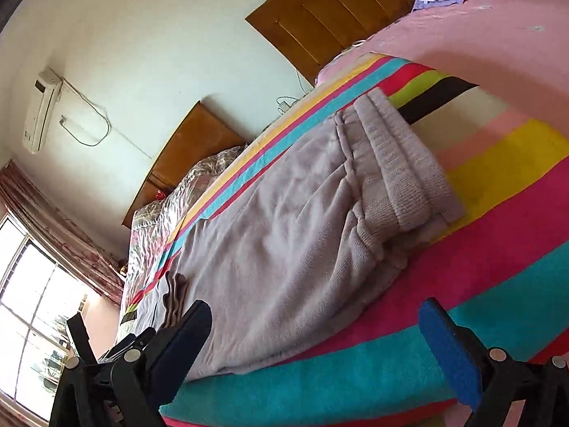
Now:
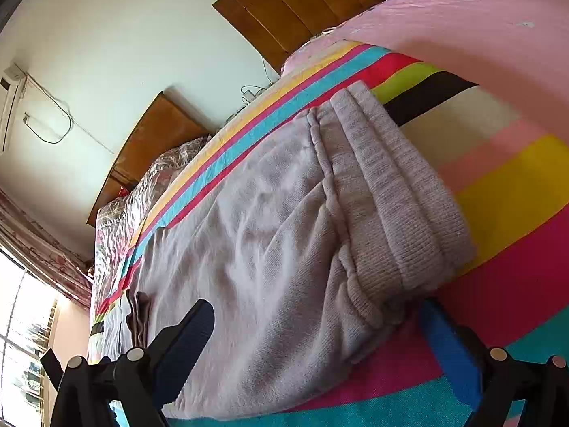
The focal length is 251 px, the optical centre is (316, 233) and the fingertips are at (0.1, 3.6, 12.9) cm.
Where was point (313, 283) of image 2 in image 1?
[332, 230]
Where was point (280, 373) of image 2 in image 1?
[302, 307]
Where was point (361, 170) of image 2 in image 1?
[374, 153]
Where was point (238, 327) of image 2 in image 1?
[270, 280]
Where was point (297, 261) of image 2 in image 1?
[322, 217]
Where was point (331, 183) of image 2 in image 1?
[351, 163]
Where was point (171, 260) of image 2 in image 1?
[211, 245]
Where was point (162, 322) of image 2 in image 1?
[199, 294]
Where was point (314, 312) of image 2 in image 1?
[332, 252]
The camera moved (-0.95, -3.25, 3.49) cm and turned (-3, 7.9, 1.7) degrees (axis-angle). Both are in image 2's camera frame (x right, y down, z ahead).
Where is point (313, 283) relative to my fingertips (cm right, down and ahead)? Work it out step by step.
Same point in image 1: (332, 230)
Lens distortion: small
Corrected for the turn = (332, 230) rotated by (3, -7.9, -1.7) degrees = (297, 217)
Parallax in y = 217 - 283 = -66 px
Pixels from centre = 217 - 233 = -16 px
Depth = (focal length × move down - pixels from centre × move ahead) / parallax = (251 × (-3.25) - (-16) × 3.49) / (-66) = (-815.75 - (-55.84)) / (-66) = -759.91 / (-66) = 11.5 cm
Right of the camera = (x - centre x) × depth / focal length = (313 - 316) × 11.5 / 251 = -0.1 cm
Down from the camera = (y - centre y) × depth / focal length = (283 - 233) × 11.5 / 251 = 2.3 cm
From the fingertips = (right, down, depth) - fingertips = (-0.1, 2.3, 11.5) - (0.1, 3.6, 12.9) = (-0.2, -1.3, -1.4) cm
Between the fingers? maybe
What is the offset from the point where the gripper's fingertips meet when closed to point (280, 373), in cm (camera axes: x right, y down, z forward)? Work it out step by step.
Same point in image 1: (302, 307)
Lens distortion: too large to triangulate
Depth ≈ 11.0 cm
Right of the camera ≈ -1.8 cm
Down from the camera ≈ 7.0 cm
From the fingertips = (right, down, depth) - fingertips = (-1.8, 7.0, 11.0) - (0.1, 3.6, 12.9) = (-1.9, 3.4, -1.9) cm
Between the fingers? no
